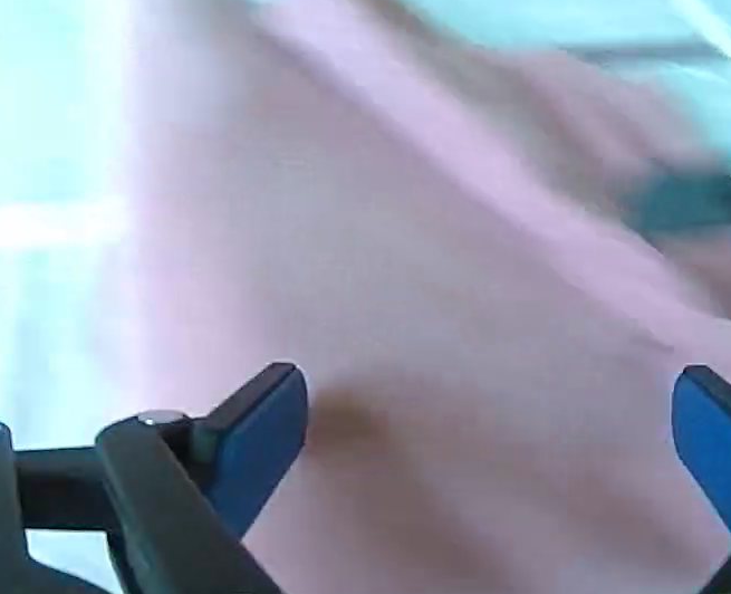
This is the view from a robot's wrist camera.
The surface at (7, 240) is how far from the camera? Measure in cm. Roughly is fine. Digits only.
23
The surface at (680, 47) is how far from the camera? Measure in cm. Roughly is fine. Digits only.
43
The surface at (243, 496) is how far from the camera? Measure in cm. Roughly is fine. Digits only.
12
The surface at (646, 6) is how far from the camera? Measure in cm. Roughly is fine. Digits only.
46
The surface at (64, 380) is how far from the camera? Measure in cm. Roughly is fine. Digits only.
20
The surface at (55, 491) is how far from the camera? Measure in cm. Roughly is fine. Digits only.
10
